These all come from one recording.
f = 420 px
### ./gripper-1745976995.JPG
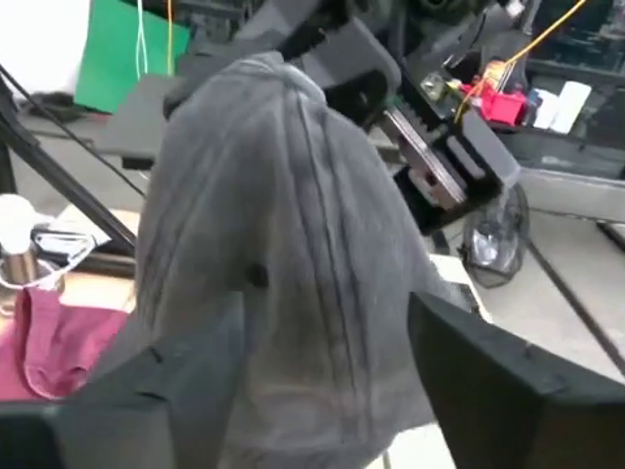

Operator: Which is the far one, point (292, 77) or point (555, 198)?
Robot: point (555, 198)
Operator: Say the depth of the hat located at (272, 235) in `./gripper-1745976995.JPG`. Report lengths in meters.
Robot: 0.11
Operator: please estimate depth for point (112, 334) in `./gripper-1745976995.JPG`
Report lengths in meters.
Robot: 0.52
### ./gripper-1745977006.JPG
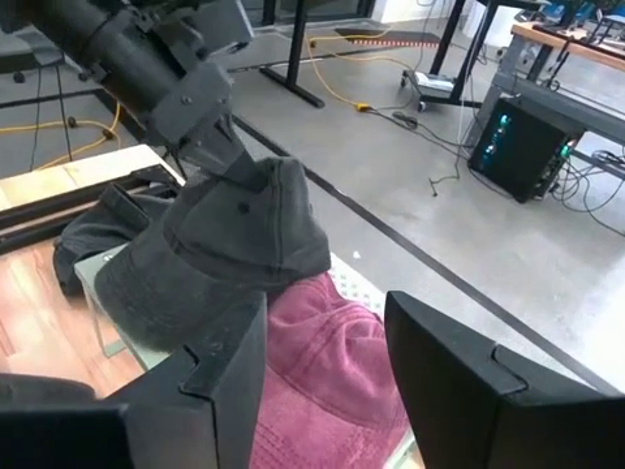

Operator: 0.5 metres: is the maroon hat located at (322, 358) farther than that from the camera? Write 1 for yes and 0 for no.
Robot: 0
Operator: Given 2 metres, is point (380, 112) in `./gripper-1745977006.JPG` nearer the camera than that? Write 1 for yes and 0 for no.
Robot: 0
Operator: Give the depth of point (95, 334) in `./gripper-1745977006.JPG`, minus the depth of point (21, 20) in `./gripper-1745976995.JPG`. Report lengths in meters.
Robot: -2.43
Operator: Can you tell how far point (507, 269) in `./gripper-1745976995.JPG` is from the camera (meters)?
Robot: 2.21
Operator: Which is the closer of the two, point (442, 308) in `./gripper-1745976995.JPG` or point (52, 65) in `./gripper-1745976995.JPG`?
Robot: point (442, 308) in `./gripper-1745976995.JPG`
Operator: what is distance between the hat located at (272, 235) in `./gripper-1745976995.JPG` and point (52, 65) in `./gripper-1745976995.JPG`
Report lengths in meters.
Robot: 3.91
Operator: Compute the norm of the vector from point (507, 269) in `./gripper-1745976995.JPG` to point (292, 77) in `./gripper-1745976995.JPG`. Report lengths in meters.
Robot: 2.33
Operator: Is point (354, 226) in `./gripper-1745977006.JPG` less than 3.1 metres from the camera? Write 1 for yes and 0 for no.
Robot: 1
